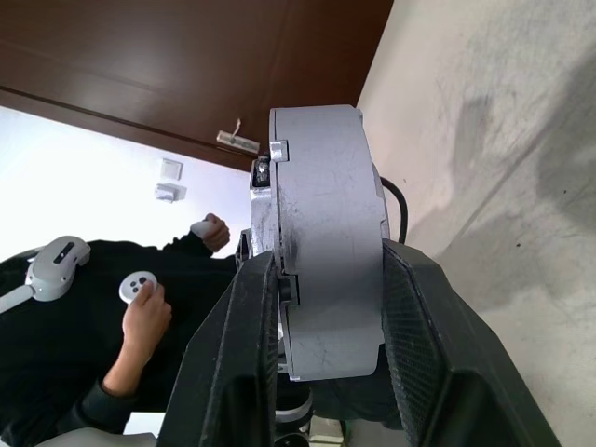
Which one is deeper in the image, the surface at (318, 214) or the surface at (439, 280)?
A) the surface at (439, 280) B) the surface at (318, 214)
B
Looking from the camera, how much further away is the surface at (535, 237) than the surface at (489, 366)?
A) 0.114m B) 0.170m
B
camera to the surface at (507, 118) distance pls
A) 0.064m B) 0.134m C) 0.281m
C
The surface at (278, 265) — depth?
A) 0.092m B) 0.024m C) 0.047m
A
